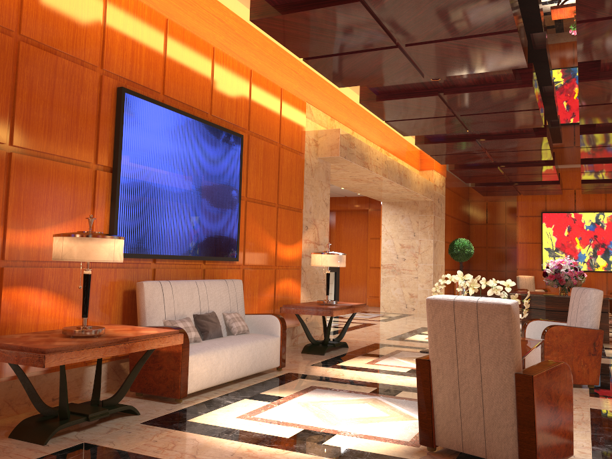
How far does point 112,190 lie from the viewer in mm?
4957

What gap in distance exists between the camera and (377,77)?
675 cm

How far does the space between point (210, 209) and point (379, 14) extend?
2.58 meters

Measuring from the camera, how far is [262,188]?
24.0 ft

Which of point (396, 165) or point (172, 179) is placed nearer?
point (172, 179)

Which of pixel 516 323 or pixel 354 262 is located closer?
pixel 516 323

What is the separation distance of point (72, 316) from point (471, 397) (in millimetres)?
3012

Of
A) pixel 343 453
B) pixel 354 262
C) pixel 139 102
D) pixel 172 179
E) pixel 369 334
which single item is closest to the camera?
pixel 343 453

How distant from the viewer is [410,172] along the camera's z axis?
12453 millimetres

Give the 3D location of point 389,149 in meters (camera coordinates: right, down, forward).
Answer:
(1.74, -1.65, 12.27)

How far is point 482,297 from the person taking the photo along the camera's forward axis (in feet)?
11.1

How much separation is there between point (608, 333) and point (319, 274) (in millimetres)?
4731

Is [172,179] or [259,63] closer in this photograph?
[172,179]

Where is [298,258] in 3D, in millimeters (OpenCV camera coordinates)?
(-98, 399, 8271)

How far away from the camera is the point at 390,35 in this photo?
5.58m

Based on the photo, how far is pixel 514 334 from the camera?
324cm

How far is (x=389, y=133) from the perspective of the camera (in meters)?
12.3

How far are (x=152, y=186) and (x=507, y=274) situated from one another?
1697cm

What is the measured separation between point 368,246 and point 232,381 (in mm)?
11211

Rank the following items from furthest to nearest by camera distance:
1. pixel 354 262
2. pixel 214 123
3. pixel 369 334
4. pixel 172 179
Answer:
1. pixel 354 262
2. pixel 369 334
3. pixel 214 123
4. pixel 172 179

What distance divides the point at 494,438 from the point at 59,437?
262 centimetres

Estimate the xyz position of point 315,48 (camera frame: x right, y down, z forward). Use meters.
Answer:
(0.10, -1.82, 5.89)

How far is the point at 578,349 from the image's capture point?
5806mm
